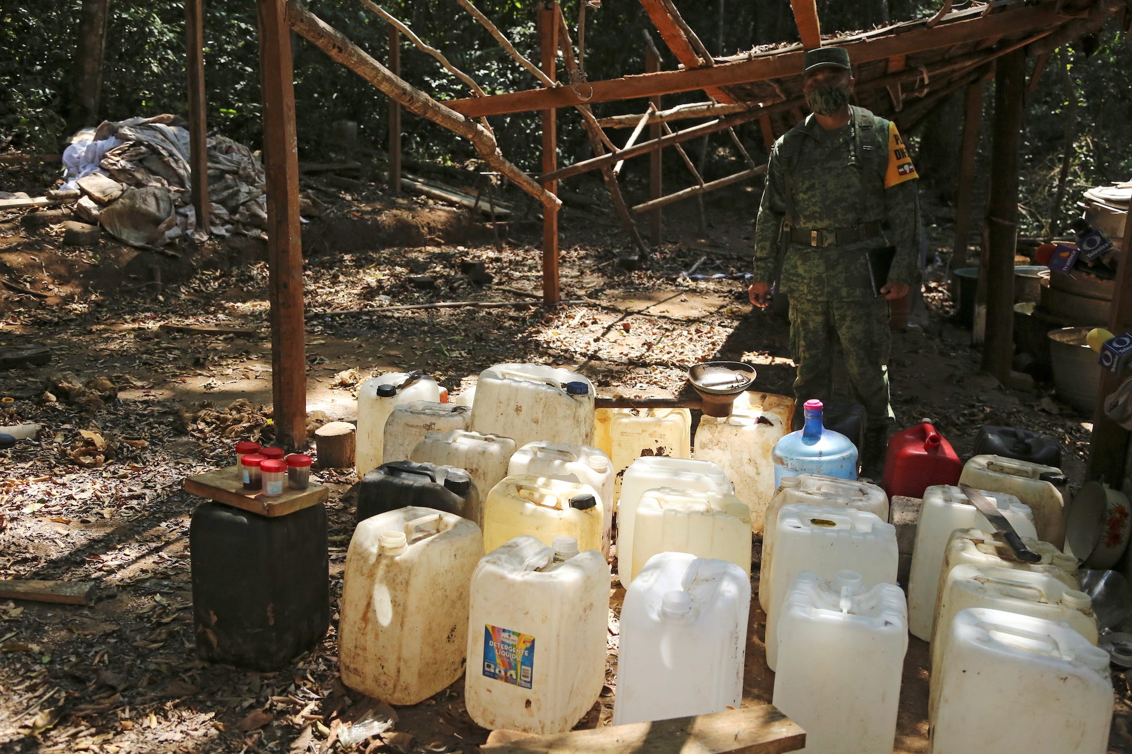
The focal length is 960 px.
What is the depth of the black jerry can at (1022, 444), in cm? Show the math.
Opposite edges: (976, 437), (1061, 452)
Actual size: about 40.0 cm
Size in pixels = sqrt((1061 - 976)^2 + (452 - 437)^2) = 86 px
Distance from the camera = focal length * actual size / size in pixels = 960 * 40.0 / 86 = 446.5 cm
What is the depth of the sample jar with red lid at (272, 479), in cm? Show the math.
Opposite edges: (273, 458), (273, 496)
Actual size: about 12.3 cm
Size in pixels = 496 - 458 = 38 px
Distance from the camera = focal length * actual size / size in pixels = 960 * 12.3 / 38 = 310.7 cm
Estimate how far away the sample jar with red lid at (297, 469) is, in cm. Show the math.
Opposite edges: (298, 453), (298, 489)
Actual size: about 12.2 cm
Size in pixels = 489 - 453 = 36 px
Distance from the camera = focal length * actual size / size in pixels = 960 * 12.2 / 36 = 325.3 cm
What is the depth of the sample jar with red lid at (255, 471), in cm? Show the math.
Opposite edges: (254, 453), (254, 490)
Actual size: about 12.2 cm
Size in pixels = 490 - 453 = 37 px
Distance from the camera = focal length * actual size / size in pixels = 960 * 12.2 / 37 = 316.5 cm
